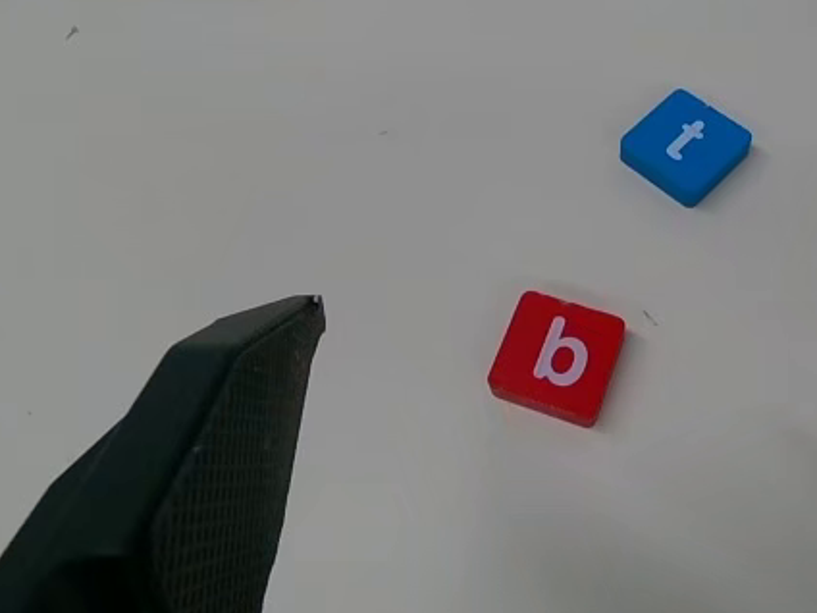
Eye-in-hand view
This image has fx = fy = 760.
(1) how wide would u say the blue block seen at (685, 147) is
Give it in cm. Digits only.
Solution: 3.1
